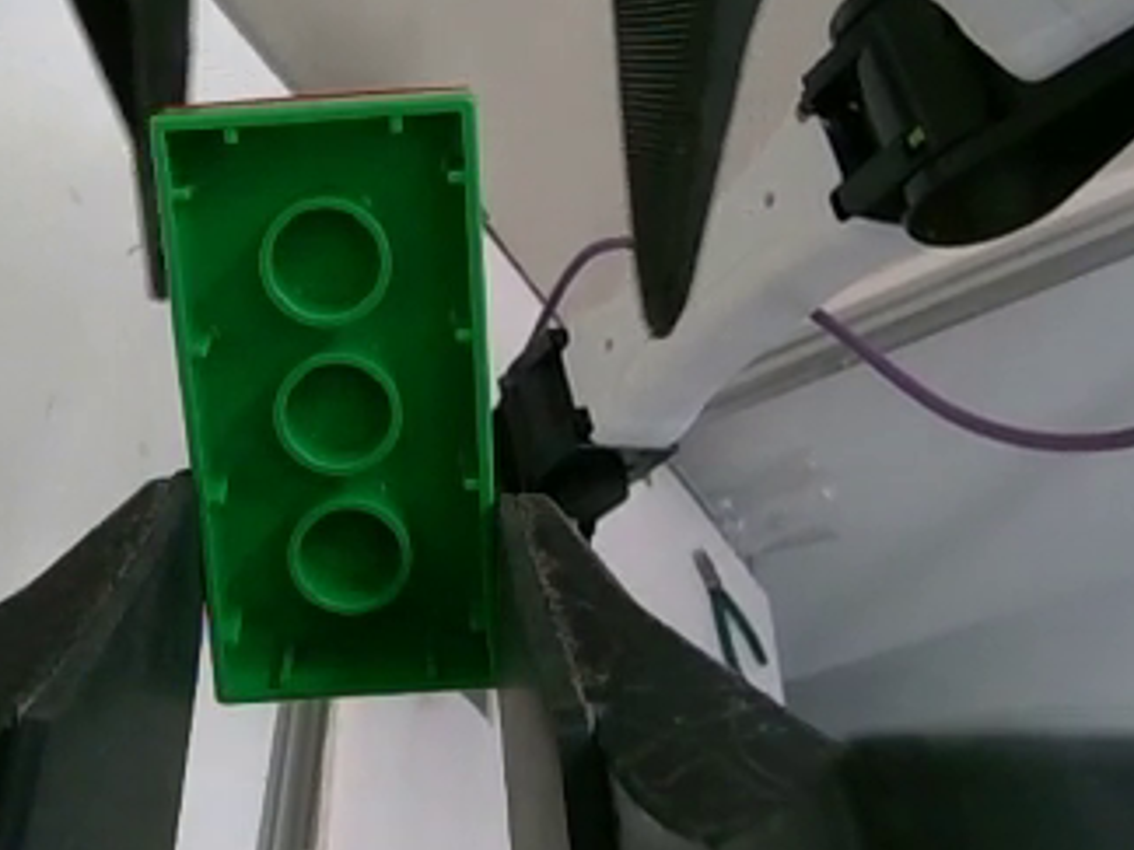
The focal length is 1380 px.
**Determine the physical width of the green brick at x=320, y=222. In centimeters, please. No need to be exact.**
about 3 cm

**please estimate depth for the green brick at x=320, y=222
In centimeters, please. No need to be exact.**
about 14 cm

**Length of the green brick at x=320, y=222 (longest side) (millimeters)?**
about 61 mm

